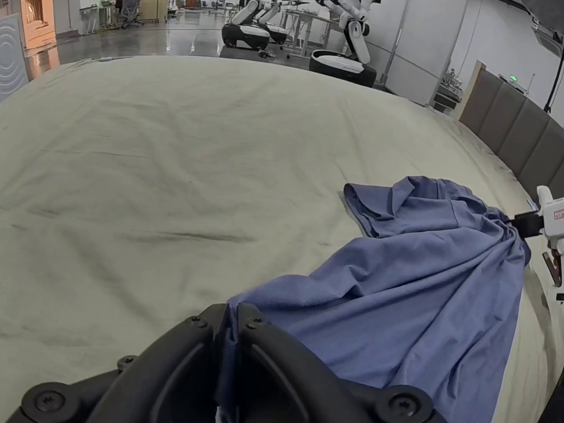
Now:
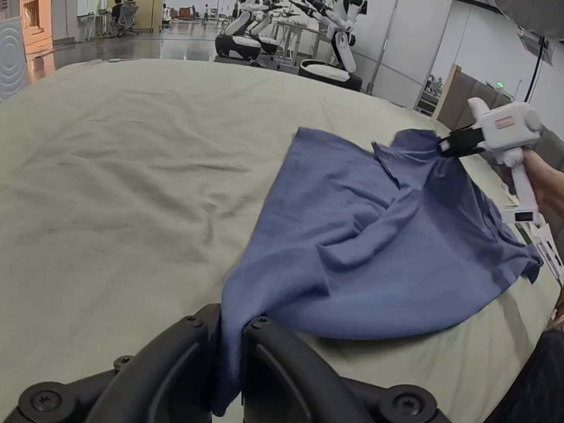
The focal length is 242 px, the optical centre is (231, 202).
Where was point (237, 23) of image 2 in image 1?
[244, 12]
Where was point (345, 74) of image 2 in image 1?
[359, 66]
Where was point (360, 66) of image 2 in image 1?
[374, 57]
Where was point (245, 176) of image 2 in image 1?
[245, 250]
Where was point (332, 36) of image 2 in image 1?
[345, 25]
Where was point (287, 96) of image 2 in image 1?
[301, 102]
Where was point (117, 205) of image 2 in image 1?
[71, 304]
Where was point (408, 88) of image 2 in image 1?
[425, 81]
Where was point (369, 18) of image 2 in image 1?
[382, 7]
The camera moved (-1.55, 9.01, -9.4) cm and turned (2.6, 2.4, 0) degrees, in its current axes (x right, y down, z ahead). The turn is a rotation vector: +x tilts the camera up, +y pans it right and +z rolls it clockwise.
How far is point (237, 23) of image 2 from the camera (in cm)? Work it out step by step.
Same point in image 1: (244, 12)
Lens distortion: too large to triangulate
Depth ≈ 313.8 cm
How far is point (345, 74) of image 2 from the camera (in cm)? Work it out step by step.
Same point in image 1: (359, 66)
Lens distortion: too large to triangulate
Depth ≈ 227.1 cm
